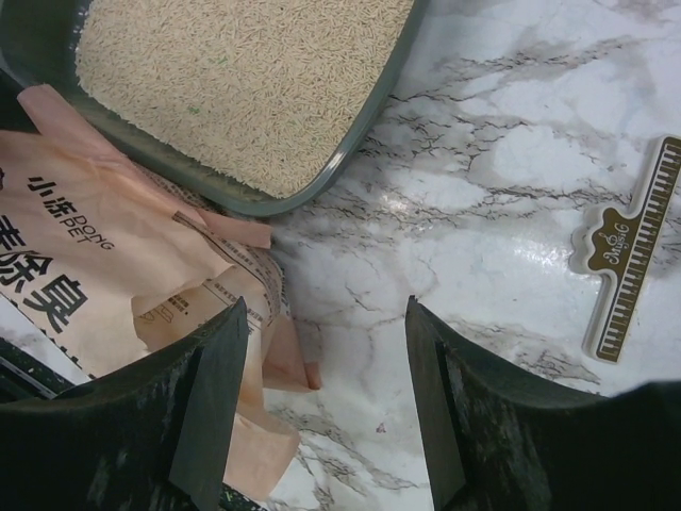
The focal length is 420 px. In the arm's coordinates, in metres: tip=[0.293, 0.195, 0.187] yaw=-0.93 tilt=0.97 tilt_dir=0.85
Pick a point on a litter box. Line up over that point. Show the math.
Litter box: pixel (38, 29)
Where the gripper would land: (402, 298)
Gap right in the picture: about -0.321 m
Gap up in the picture: about 0.249 m
Picture right, in the arm's axes = (cos(yaw), sin(yaw)) = (cos(-0.93), sin(-0.93)) = (0.598, -0.802)
Picture up, in the arm's axes = (-sin(yaw), cos(yaw)) = (0.802, 0.598)
Move = gap right * picture right + gap up * picture up = -0.321 * (0.598, -0.802) + 0.249 * (0.802, 0.598) = (0.008, 0.406) m
Target = tip + move = (0.293, 0.195) + (0.008, 0.406) = (0.301, 0.601) m
Distance to move = sqrt(0.008^2 + 0.406^2) = 0.406 m
Lined up before the move (within 0.02 m)? 0.406 >= 0.02, so no
